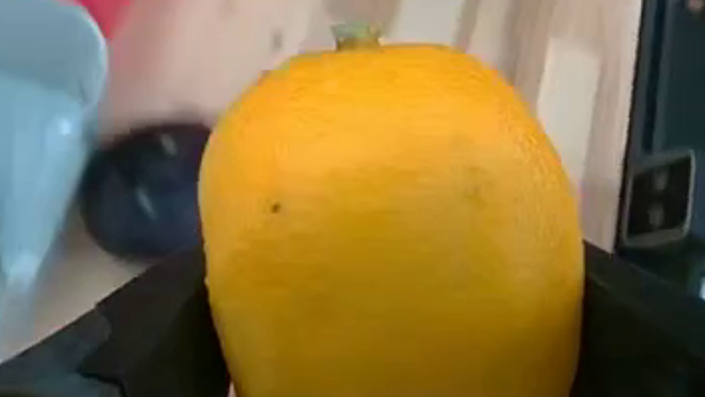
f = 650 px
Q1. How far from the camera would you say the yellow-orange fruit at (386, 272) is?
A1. 7.5 cm.

